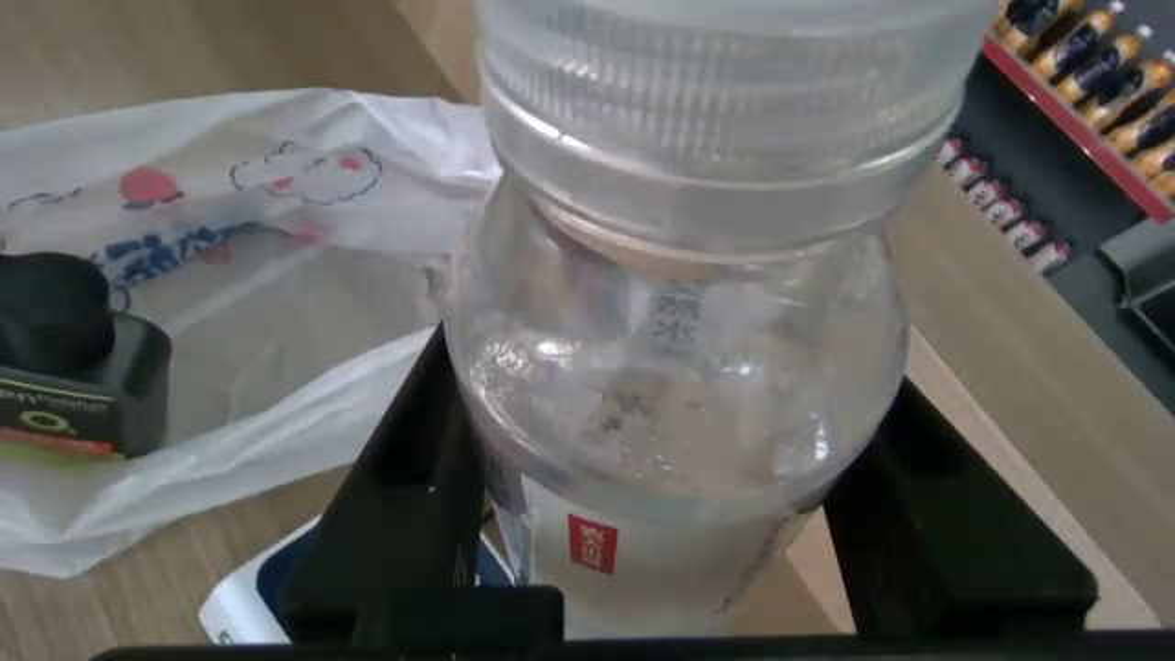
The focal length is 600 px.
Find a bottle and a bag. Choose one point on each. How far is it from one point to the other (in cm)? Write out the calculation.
Bottle: pixel (1058, 61), depth: about 154.0 cm
Bag: pixel (313, 245), depth: about 39.6 cm
Difference in the image plane: about 153.8 cm
Depth difference = 154.0 - 39.6 = 114.4 cm
Distance = sqrt(difference in the image plane^2 + depth difference^2) = sqrt(153.8^2 + 114.4^2) = 191.7 cm
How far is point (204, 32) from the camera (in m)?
0.393
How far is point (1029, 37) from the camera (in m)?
1.586
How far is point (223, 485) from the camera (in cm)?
28.1
